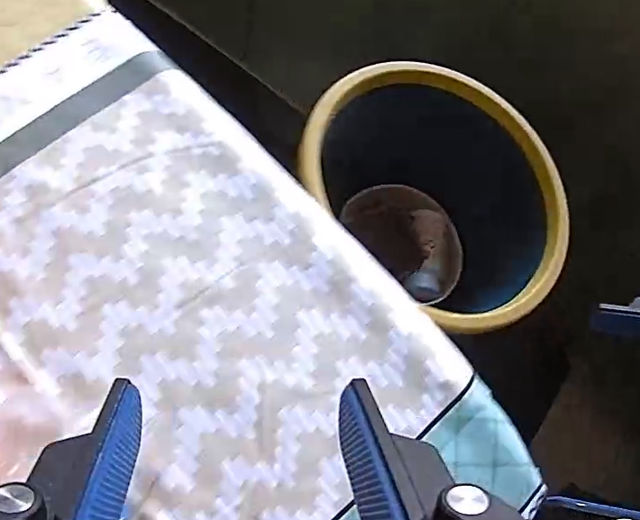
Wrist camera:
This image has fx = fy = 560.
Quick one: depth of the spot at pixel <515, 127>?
The depth is 46.0cm.

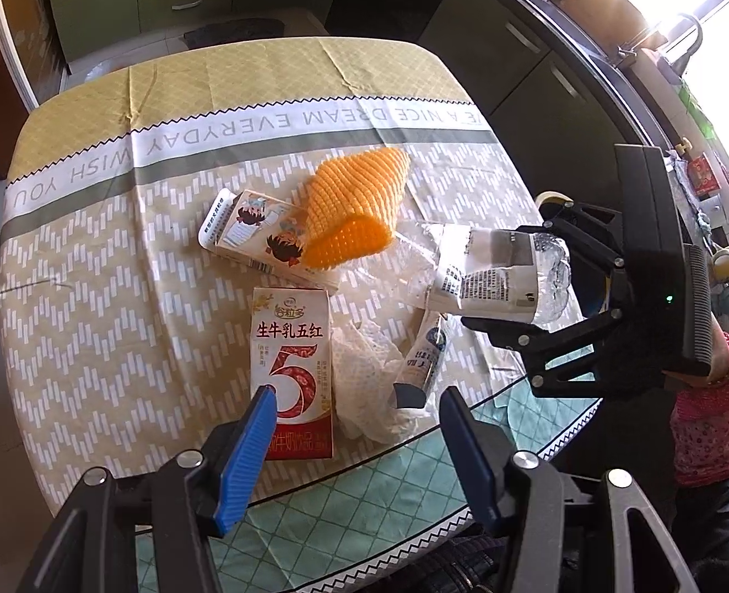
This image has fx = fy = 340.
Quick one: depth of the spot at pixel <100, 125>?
The depth is 23.3cm.

